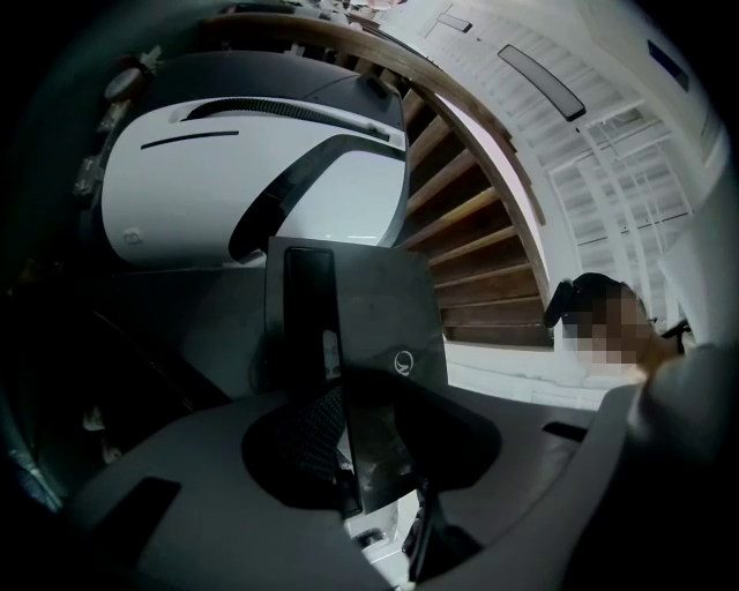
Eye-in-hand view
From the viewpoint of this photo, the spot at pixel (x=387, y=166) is 42.1 cm away.
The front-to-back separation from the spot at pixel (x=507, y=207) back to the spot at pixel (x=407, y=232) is 85.4 cm.
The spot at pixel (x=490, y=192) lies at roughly 92.9 cm from the camera.
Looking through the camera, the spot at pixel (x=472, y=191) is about 102.1 cm away.
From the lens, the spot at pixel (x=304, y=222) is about 37.4 cm away.
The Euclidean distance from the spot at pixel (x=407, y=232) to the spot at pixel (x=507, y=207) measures 98.5 cm.
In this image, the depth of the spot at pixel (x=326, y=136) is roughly 32.9 cm.
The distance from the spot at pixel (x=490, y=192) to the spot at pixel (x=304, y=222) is 119.9 cm.
